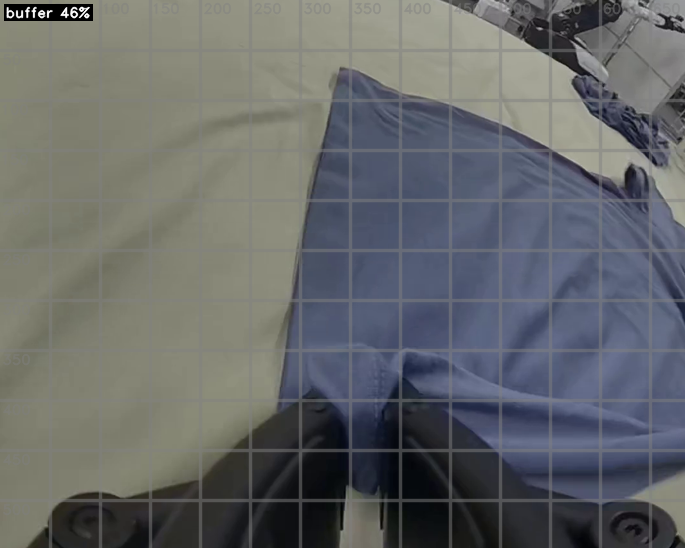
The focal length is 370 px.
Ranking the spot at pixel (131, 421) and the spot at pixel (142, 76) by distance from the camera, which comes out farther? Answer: spot at pixel (142, 76)
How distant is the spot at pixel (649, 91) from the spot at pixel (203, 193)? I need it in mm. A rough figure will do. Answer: 3396
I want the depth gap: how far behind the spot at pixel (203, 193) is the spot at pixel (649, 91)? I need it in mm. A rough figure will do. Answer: 1756
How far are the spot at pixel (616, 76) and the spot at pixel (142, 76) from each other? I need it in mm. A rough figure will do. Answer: 3768
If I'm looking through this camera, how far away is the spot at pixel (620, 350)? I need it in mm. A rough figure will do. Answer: 259
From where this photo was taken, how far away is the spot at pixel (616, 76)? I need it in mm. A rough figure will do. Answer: 2367
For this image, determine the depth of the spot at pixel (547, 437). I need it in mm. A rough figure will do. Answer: 194
